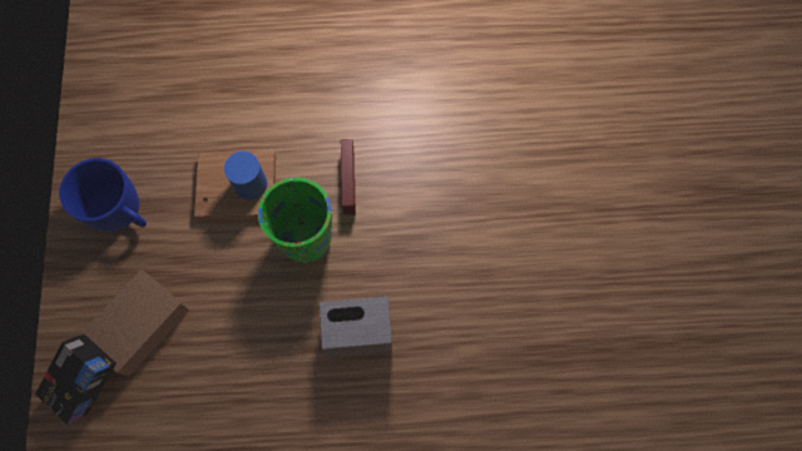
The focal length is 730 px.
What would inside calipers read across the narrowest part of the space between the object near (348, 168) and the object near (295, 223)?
2.1 centimetres
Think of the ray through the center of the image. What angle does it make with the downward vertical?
18 degrees
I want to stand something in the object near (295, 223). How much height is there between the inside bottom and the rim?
10.1 centimetres
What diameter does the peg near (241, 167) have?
4.4 centimetres
